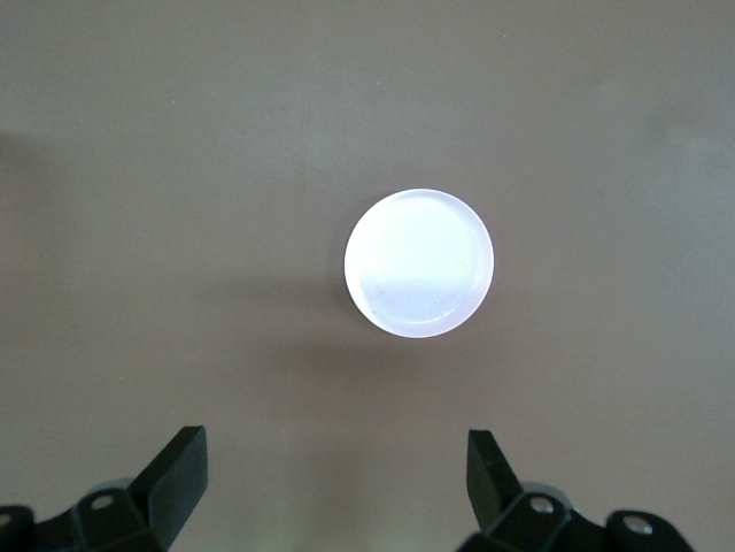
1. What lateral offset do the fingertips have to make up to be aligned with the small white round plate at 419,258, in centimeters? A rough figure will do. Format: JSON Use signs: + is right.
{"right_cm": 8}
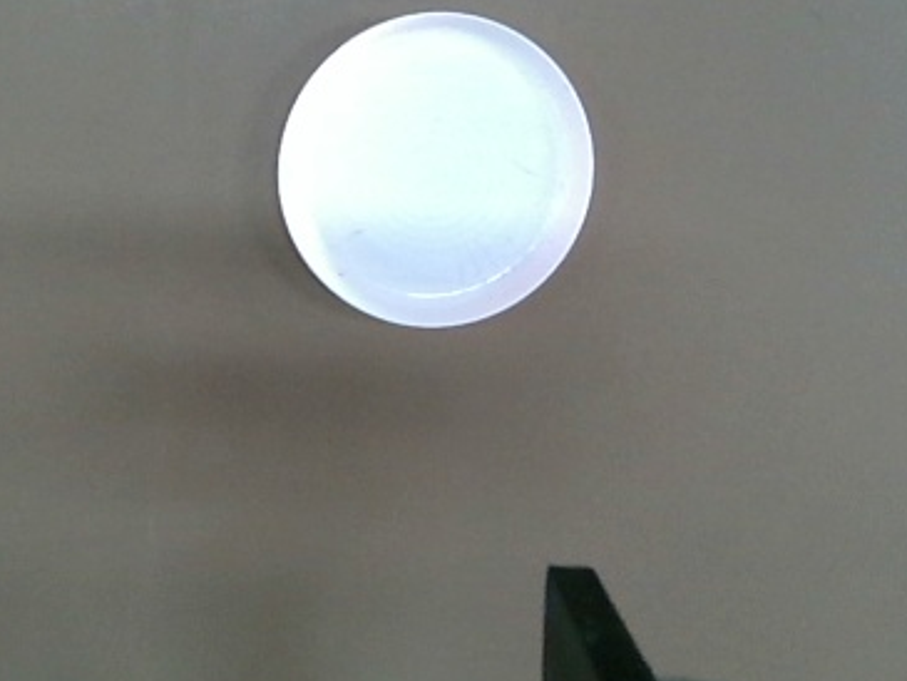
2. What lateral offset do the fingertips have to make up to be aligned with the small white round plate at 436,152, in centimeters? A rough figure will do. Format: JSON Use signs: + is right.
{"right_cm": 8}
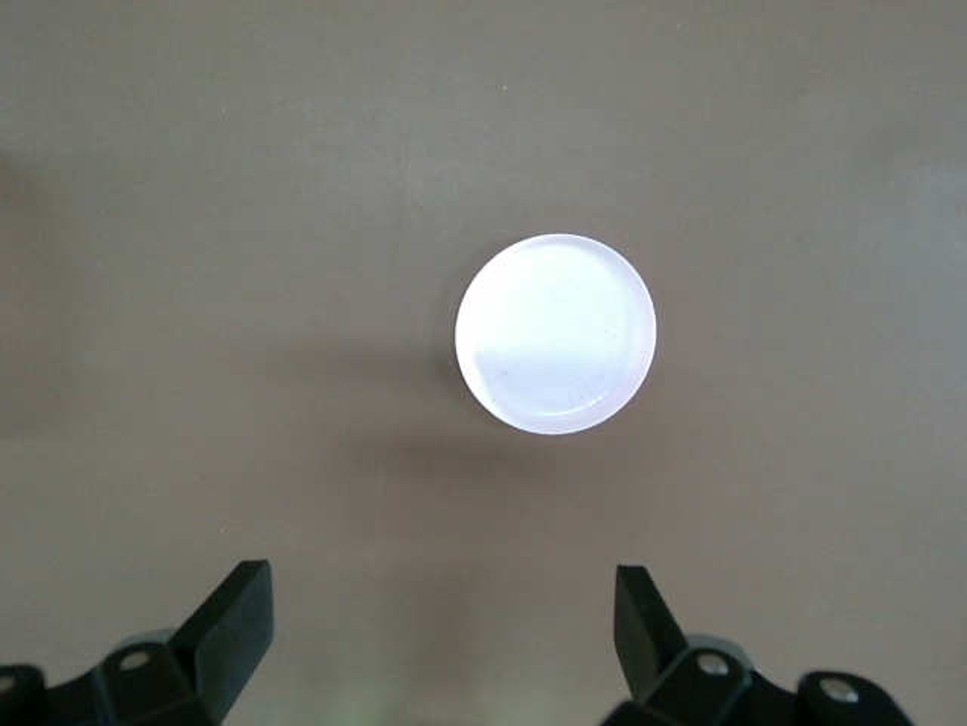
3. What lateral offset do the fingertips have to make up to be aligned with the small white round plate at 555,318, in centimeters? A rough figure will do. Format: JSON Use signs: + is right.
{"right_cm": 8}
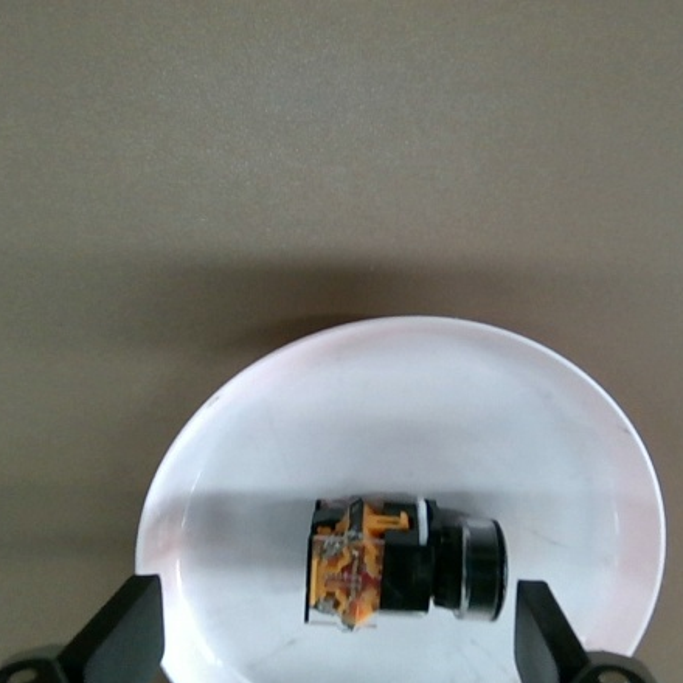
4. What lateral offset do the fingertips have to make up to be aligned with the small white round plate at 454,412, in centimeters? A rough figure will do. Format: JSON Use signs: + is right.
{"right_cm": 4}
